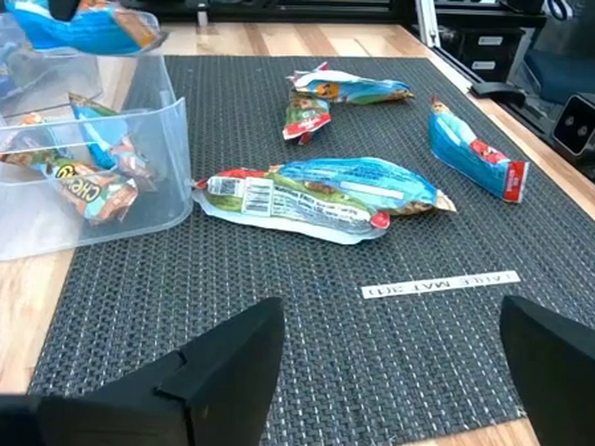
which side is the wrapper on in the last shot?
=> Right.
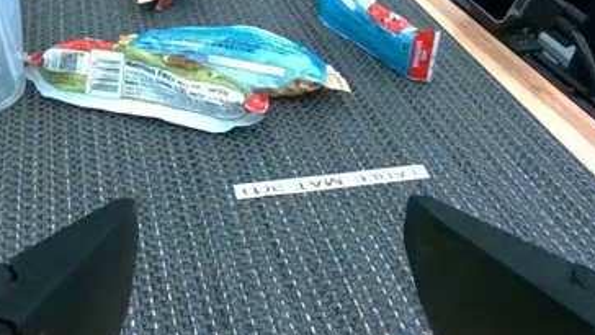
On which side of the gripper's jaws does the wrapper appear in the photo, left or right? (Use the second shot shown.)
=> Right.
